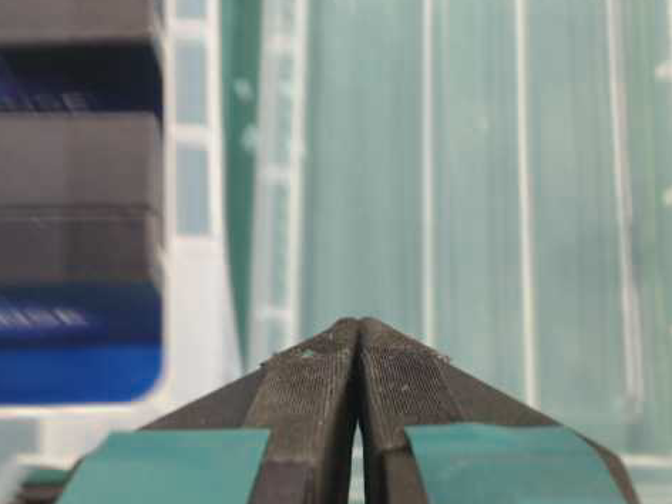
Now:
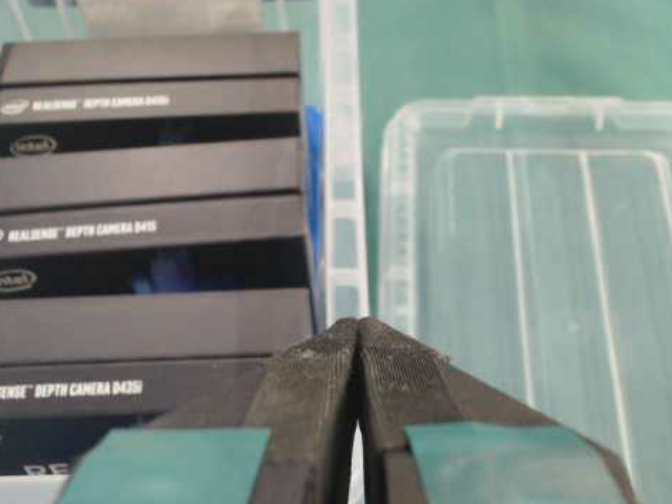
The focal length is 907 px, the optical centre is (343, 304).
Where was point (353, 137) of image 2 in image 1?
out of view
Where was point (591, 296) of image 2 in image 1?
[507, 83]
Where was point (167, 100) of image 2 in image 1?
out of view
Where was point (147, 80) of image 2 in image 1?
out of view
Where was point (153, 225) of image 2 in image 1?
out of view
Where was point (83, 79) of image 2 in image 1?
out of view
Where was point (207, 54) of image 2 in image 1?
out of view
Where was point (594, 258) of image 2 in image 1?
[516, 33]
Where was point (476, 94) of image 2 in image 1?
out of view
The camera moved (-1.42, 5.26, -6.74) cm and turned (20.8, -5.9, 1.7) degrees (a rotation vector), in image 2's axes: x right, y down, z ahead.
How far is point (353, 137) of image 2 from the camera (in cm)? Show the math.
Same point in image 1: out of view, so can't triangulate
Depth ≈ 33.5 cm
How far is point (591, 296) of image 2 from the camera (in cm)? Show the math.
Same point in image 1: (507, 83)
Lens distortion: small
Corrected for the turn = (507, 83) rotated by (-20.8, 5.9, -1.7) degrees = (600, 410)
Disparity in y = 410 - 296 = 114 px
Pixels from centre = 410 - 304 = 106 px
Depth = (focal length * move down - pixels from centre * move ahead) / disparity = (907 * 5.26 - 106 * (-6.74)) / 114 = (4770.82 - (-714.44)) / 114 = 5485.26 / 114 = 48.1 cm
